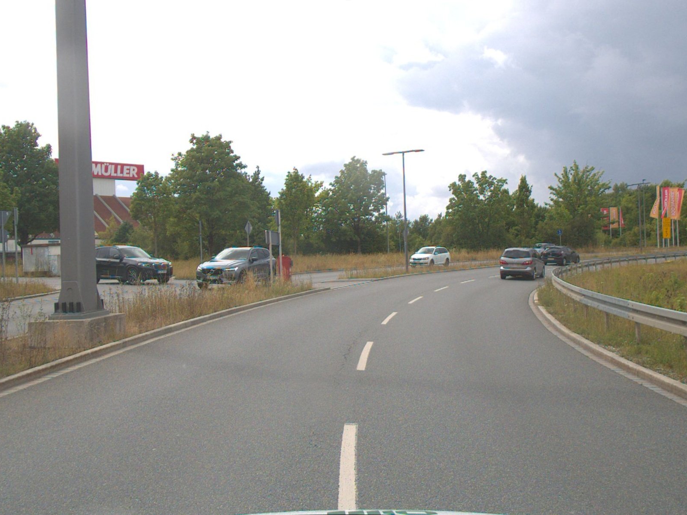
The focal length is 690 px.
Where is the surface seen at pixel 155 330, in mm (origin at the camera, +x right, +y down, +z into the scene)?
(-3421, 1256, 12617)

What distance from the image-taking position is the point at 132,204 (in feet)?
182

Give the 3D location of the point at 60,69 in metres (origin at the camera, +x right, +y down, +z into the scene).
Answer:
(-4.80, -3.05, 11.76)

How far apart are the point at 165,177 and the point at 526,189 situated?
116 ft

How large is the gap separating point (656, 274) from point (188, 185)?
39092 millimetres

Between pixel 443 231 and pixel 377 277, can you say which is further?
pixel 443 231

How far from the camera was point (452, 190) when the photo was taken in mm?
77112

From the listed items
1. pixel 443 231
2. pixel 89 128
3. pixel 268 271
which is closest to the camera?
pixel 89 128

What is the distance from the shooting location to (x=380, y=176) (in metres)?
69.8

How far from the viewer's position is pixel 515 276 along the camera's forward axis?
125ft

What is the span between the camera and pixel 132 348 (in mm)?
10797

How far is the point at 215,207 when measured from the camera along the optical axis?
64838mm

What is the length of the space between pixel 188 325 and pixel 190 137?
2049 inches

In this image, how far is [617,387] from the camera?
8.42 m

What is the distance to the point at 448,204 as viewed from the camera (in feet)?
255

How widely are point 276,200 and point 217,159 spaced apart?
9751 millimetres

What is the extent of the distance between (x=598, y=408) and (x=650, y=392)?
1428 millimetres

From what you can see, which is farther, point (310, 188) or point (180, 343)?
point (310, 188)

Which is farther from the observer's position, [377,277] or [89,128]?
[377,277]

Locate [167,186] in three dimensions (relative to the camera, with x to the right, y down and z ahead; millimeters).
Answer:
(-14360, -5494, 56444)

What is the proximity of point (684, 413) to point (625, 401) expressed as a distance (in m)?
0.66

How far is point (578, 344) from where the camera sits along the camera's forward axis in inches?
489

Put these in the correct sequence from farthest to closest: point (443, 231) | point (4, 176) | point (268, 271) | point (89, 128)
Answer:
point (443, 231), point (4, 176), point (268, 271), point (89, 128)
